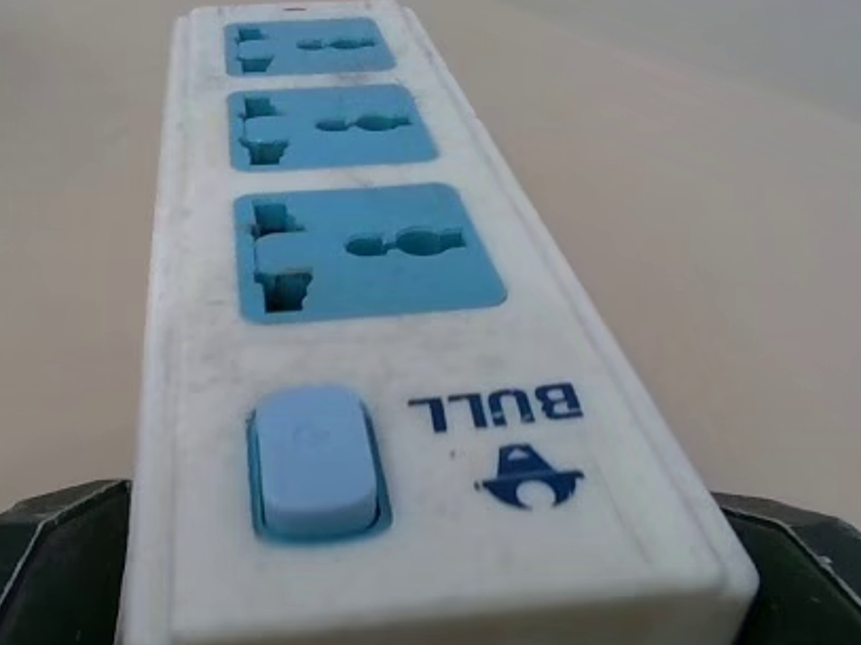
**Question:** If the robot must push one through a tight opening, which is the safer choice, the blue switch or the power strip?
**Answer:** the blue switch

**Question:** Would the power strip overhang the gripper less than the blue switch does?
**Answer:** no

